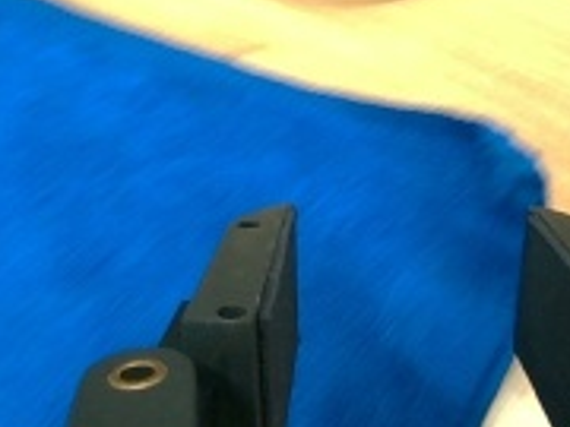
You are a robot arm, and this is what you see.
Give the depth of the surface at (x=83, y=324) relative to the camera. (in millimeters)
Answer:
141
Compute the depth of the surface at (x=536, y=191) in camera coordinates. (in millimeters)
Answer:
143
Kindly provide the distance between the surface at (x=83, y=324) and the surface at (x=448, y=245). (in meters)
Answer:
0.076
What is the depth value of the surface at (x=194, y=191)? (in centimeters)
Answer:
16.0
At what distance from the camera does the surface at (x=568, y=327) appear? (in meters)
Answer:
0.085
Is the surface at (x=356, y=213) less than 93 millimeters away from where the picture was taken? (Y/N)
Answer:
N.
